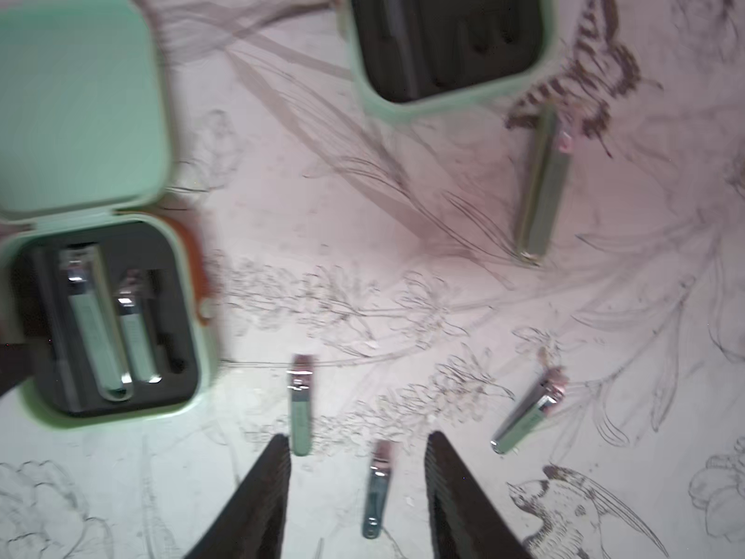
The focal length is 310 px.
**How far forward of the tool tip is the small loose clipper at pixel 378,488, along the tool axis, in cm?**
approximately 6.1cm

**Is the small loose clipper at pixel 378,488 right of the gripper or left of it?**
right

